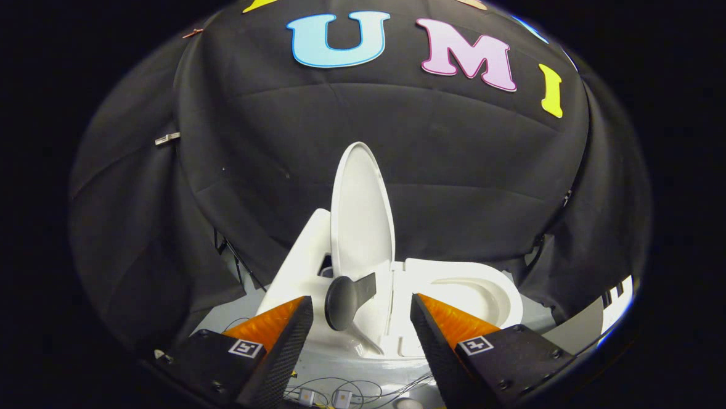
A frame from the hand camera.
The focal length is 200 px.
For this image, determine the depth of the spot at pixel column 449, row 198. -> 74.8 cm
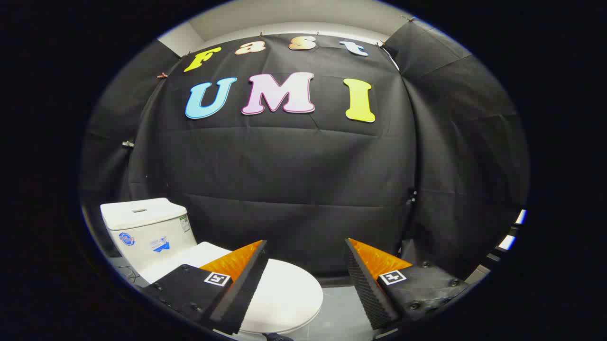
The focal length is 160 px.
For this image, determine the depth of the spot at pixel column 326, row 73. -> 70.3 cm
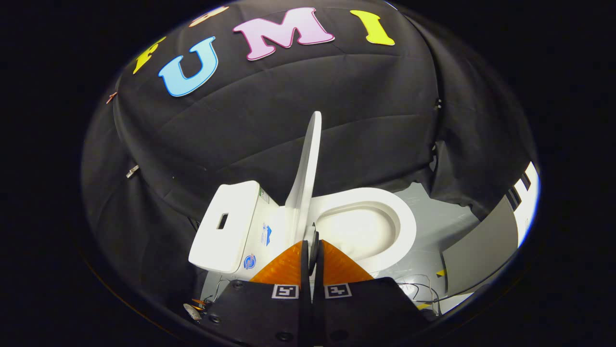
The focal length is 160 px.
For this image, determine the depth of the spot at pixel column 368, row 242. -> 54.5 cm
